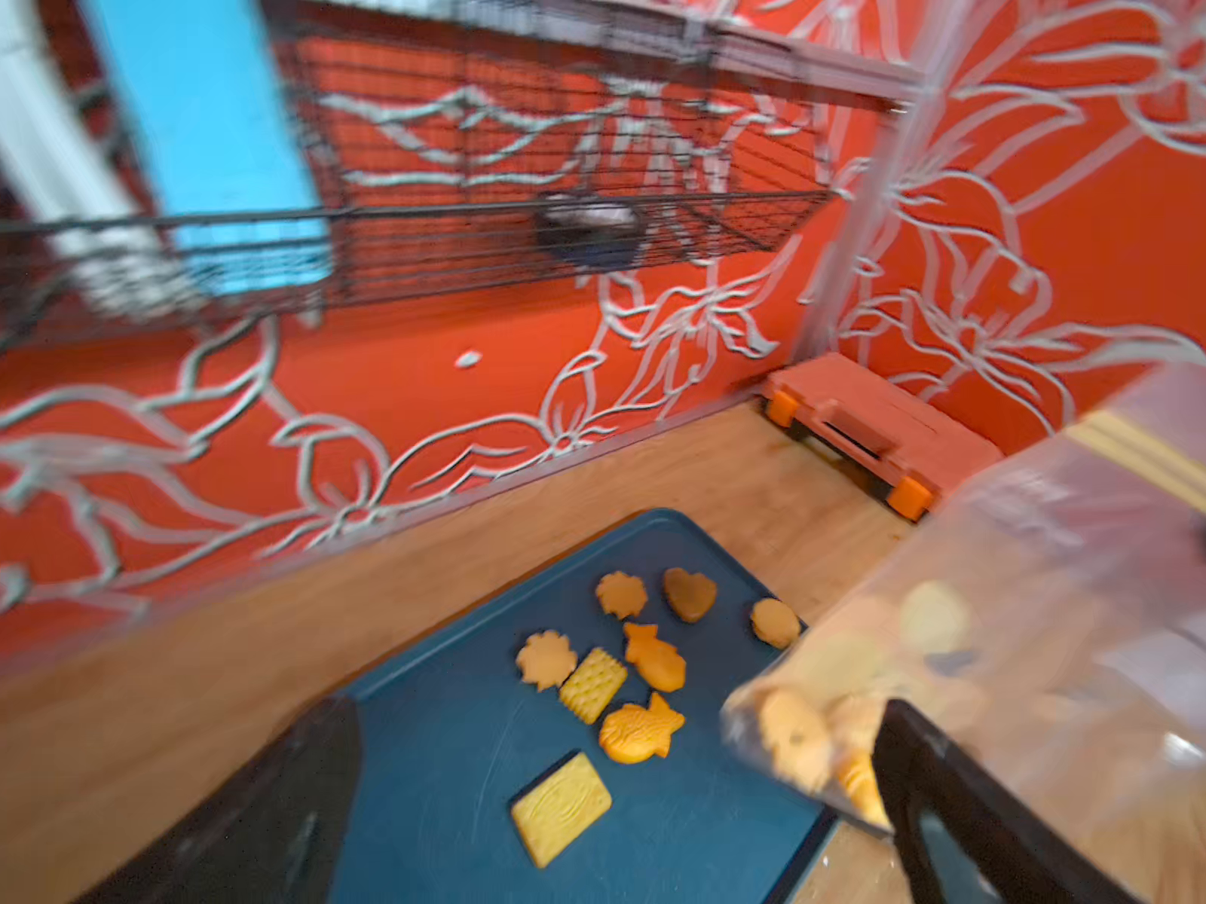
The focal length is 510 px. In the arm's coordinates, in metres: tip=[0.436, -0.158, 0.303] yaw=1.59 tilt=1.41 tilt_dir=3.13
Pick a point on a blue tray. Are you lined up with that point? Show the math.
Blue tray: at (702, 833)
Going straight down, the gripper lands: below the picture
Offset right in the picture ≈ 0.098 m
Offset up in the picture ≈ 0.074 m
Picture right, in the arm's axes = (cos(yaw), sin(yaw)) = (cos(1.59), sin(1.59)) = (-0.019, 1.000)
Picture up, in the arm's axes = (-sin(yaw), cos(yaw)) = (-1.000, -0.019)
Move = offset right · picture right + offset up · picture up = 0.098 · (-0.019, 1.000) + 0.074 · (-1.000, -0.019) = (-0.076, 0.097) m
Goal = tip + move = (0.436, -0.158) + (-0.076, 0.097) = (0.360, -0.061) m
Length of the move = √((-0.076)² + 0.097²) = 0.123 m
Lined up (within 0.02 m)? 0.123 ≥ 0.02, so no
